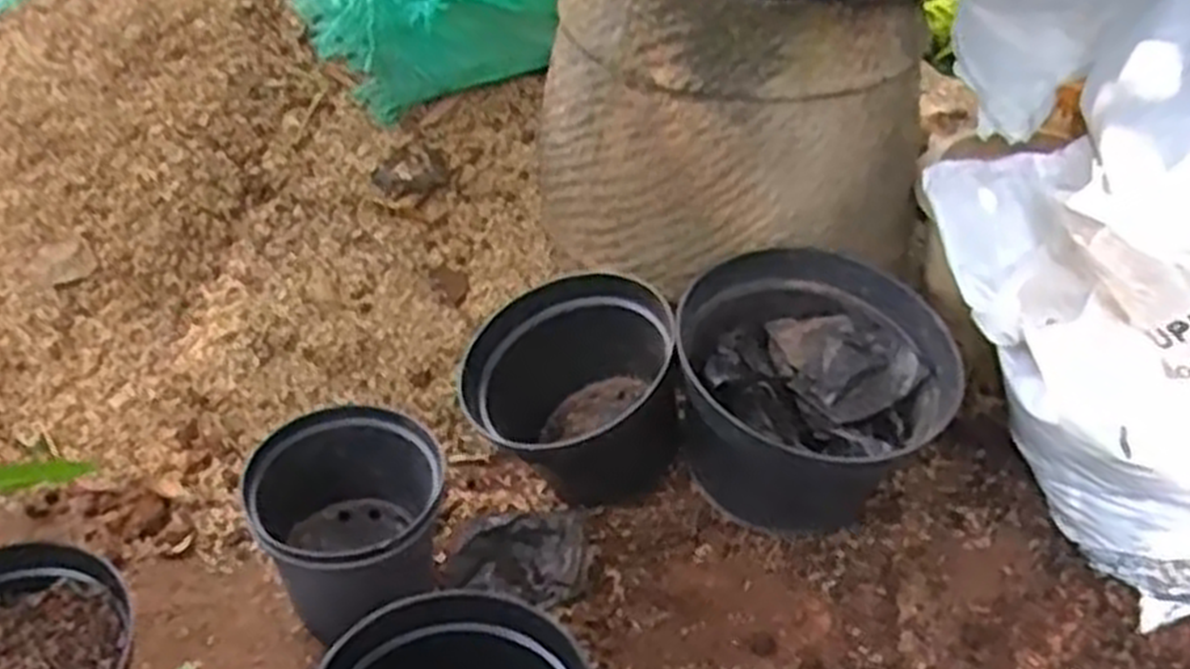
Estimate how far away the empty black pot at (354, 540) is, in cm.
80.6
